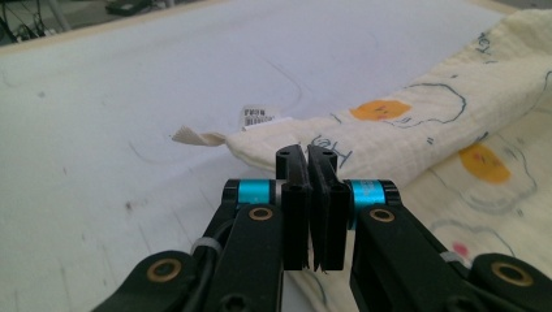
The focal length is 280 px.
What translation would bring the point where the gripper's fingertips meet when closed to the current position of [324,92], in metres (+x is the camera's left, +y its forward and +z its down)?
(-0.032, 0.131, -0.062)

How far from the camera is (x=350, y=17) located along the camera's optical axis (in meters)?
0.351

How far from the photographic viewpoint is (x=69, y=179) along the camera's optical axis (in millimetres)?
179

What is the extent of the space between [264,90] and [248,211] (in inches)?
7.44

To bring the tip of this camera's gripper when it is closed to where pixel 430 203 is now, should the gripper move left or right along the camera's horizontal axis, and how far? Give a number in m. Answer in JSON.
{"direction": "right", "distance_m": 0.085}

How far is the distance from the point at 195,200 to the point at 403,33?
0.304 meters

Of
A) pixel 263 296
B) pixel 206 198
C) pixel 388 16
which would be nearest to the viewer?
pixel 263 296

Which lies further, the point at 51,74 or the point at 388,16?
the point at 388,16

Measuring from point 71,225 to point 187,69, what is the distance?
0.165 meters

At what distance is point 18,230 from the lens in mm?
155

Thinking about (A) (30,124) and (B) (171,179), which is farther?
(A) (30,124)

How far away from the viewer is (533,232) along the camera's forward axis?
0.161 meters

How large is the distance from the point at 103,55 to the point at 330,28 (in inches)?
9.70

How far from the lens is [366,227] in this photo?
67 mm

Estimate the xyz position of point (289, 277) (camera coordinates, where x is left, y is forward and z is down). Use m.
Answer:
(-0.007, 0.141, 0.061)

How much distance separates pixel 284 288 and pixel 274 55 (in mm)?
224

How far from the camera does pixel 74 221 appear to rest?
0.159m

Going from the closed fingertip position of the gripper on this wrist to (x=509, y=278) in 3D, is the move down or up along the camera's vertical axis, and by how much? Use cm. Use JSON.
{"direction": "down", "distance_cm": 1.6}

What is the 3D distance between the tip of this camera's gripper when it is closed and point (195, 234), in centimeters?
7.7

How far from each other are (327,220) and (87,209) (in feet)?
0.497

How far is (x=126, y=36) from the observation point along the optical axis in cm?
30.9

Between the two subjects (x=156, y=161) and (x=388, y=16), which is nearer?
(x=156, y=161)

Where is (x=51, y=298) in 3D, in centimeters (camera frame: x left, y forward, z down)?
(10.6, 13.2, 6.7)

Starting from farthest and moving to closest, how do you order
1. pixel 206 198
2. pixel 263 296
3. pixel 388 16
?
pixel 388 16 > pixel 206 198 > pixel 263 296

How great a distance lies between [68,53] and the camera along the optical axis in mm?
282

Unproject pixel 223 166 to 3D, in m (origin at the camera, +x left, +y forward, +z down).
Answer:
(0.035, 0.188, 0.007)

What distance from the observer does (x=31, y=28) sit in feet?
5.020
